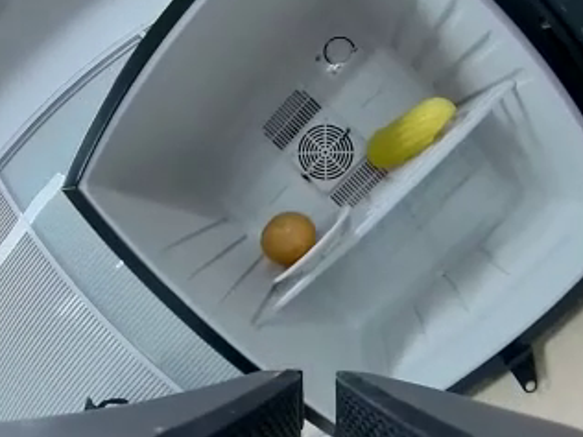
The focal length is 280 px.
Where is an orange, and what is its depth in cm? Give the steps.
Pixel: (288, 236)
Edge pixels: (267, 258), (307, 217)
Apparent size = √((307 - 267)² + (258 - 217)²) = 57 px
Physical size ≈ 6.7 cm
Depth = focal length · physical size / apparent size = 280 · 6.7 / 57 = 32.9 cm
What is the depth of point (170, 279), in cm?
24.4
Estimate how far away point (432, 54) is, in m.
0.26
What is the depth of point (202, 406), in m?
0.07
